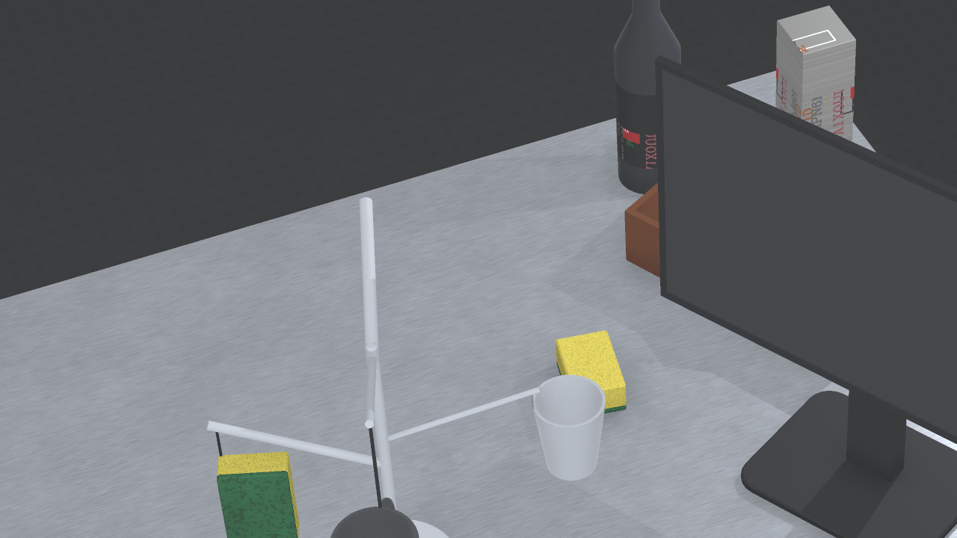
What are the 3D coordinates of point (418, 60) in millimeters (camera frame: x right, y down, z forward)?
(-102, -352, 4814)

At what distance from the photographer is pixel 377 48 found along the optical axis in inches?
190.72

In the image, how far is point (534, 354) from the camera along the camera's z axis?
3.138m

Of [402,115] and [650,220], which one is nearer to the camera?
[650,220]

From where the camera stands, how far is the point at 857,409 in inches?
115.03

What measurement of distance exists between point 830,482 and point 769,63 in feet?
6.174

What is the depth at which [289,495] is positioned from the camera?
2784 mm

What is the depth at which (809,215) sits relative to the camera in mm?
2778

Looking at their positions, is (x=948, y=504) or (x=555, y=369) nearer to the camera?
(x=948, y=504)

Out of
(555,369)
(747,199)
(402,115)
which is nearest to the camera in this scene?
(747,199)

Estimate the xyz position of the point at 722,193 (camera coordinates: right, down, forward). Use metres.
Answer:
(0.244, -0.076, 2.846)

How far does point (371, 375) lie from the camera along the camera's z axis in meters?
2.651

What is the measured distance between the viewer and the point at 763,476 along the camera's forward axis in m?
2.972

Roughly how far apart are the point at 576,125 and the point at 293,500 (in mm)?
1941

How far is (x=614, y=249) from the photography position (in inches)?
128.18

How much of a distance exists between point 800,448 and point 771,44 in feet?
6.185

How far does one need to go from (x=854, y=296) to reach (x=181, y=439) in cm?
75.9

